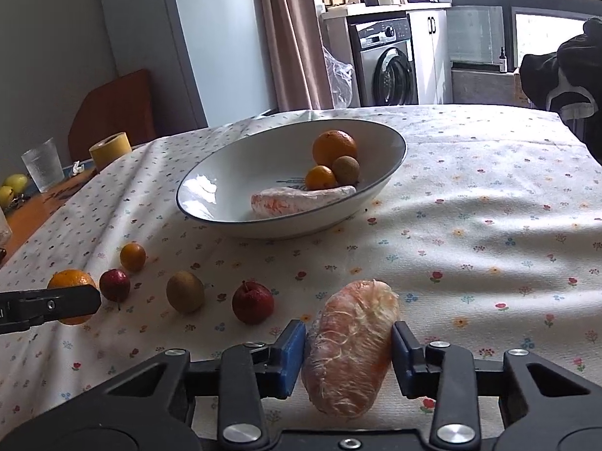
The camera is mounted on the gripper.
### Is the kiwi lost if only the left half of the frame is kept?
No.

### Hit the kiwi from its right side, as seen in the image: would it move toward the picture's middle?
No.

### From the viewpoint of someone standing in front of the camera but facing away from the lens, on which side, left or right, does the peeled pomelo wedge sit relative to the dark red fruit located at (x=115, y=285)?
Right.

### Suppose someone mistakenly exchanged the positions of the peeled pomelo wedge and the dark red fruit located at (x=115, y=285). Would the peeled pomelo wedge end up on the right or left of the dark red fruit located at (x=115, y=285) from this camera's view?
Left.

